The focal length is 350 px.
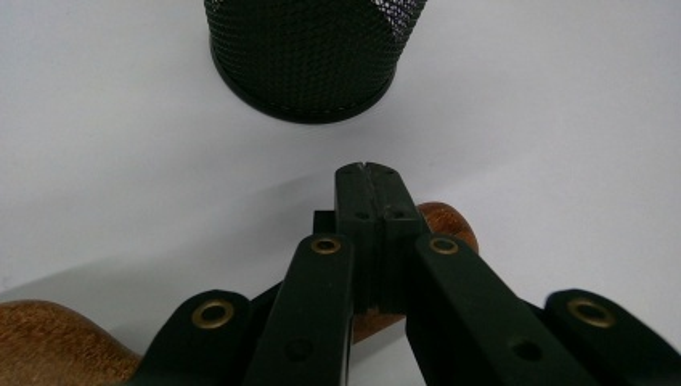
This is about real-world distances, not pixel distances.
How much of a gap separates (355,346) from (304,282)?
6.8cm

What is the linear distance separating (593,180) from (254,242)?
0.509 feet

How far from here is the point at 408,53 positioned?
0.17 metres

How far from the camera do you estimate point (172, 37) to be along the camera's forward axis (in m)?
0.15

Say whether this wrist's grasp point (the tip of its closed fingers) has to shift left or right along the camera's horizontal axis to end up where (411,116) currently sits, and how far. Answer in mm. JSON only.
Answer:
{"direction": "right", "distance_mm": 22}

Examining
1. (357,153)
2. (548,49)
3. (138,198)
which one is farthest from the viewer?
(548,49)

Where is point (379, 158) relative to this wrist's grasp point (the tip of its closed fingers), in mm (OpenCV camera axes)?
(6, -16, 34)

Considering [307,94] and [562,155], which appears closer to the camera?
[307,94]

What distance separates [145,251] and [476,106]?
0.15m

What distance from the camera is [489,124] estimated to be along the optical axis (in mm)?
162

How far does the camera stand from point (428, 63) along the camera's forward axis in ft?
0.55

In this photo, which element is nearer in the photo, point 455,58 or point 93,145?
point 93,145

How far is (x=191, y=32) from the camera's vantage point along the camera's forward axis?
151 millimetres

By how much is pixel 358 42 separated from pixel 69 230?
11.4cm

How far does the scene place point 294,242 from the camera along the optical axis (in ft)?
0.41

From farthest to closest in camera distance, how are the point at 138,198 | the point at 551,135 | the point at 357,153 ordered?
the point at 551,135 → the point at 357,153 → the point at 138,198

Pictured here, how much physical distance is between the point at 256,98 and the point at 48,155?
7.5 centimetres

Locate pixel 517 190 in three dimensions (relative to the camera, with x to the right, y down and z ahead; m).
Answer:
(0.078, -0.001, 0.152)

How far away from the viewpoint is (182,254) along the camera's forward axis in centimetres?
11.8

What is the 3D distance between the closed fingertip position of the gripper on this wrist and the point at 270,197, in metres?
0.04

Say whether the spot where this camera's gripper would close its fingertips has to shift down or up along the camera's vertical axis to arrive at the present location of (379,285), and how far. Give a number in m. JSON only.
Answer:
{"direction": "down", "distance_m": 0.019}

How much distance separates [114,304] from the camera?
0.357ft

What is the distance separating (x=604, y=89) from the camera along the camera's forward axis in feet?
0.61

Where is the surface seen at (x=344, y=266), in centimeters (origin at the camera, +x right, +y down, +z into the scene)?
(0.1, 1.3, 6.4)

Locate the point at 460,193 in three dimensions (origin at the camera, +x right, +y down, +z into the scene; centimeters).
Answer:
(5.0, 0.0, 14.6)

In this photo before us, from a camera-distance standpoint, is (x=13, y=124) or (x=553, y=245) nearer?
(x=13, y=124)

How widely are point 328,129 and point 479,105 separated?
7.5 cm
